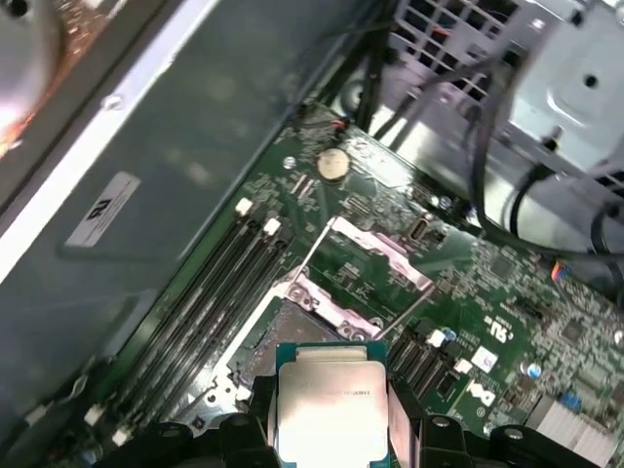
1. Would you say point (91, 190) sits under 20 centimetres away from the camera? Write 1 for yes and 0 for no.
1
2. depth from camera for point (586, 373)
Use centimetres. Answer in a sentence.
From the viewpoint of this photo, point (586, 373) is 23 centimetres away.
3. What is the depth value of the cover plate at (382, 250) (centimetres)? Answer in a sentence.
The cover plate at (382, 250) is at a depth of 24 centimetres.
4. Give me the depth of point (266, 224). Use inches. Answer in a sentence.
Point (266, 224) sits 9 inches from the camera.
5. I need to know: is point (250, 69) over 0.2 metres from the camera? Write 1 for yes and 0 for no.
0
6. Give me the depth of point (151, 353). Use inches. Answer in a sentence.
The depth of point (151, 353) is 9 inches.
